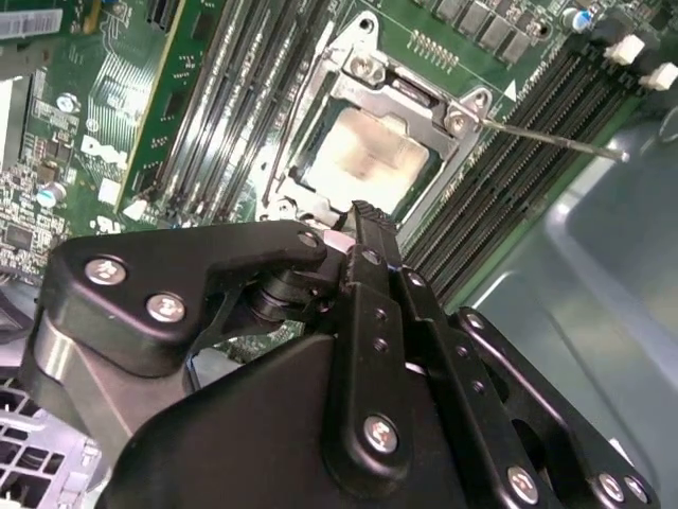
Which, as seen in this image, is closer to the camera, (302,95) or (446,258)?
(302,95)

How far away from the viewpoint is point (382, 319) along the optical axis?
0.303 ft

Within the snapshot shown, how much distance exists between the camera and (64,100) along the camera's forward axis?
0.168 m

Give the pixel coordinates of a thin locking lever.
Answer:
[551,139]

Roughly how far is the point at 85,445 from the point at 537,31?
30.1 cm

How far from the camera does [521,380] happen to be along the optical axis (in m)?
0.102

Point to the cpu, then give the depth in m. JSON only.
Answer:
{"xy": [371, 159], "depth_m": 0.180}

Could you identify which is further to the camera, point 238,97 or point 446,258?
point 446,258

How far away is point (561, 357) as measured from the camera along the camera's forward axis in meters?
0.167

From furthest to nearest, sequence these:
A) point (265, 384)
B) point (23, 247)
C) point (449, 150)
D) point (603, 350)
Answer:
1. point (23, 247)
2. point (449, 150)
3. point (603, 350)
4. point (265, 384)

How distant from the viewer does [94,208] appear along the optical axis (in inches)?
7.77

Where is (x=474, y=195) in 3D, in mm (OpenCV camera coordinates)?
(65, -27, 198)

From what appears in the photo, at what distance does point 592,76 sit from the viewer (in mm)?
168

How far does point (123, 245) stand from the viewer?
0.075 meters

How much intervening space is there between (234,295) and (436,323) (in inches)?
1.94

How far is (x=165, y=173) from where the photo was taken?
184 millimetres

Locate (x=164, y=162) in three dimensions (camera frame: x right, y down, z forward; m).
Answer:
(-0.073, -0.038, 0.178)

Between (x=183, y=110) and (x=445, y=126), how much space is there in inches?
4.23

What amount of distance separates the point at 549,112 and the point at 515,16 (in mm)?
42
